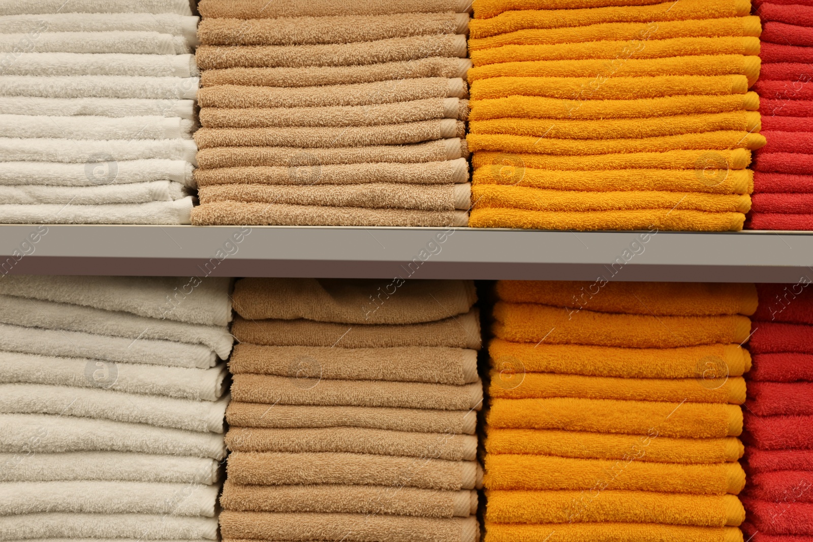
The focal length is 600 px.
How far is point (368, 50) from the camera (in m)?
0.561
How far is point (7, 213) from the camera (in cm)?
55.2
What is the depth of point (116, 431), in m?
0.588
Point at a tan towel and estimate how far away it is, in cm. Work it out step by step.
Pixel: (321, 216)
Edges: (192, 214), (467, 219)
Span in pixels = sqrt((467 - 192)^2 + (219 - 214)^2) = 275 px
Real span: about 25.0 cm
Distance = focal length * real span / span in pixels = 600 * 25.0 / 275 = 54.5 cm
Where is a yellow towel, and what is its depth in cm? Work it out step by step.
Pixel: (624, 68)
Edges: (468, 70), (758, 63)
Span in pixels = sqrt((758 - 468)^2 + (70 - 63)^2) = 290 px
Real span: about 26.0 cm
Distance = focal length * real span / span in pixels = 600 * 26.0 / 290 = 53.8 cm
